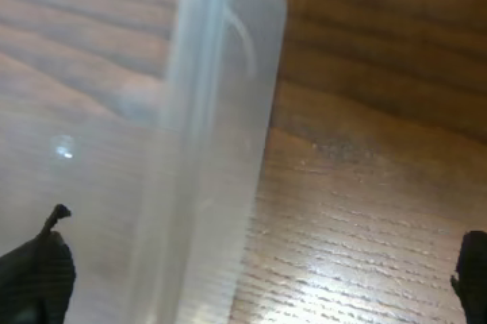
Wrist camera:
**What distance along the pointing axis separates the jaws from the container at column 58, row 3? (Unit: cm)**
~12 cm

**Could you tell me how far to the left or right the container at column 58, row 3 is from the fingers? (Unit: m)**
left by 0.09 m

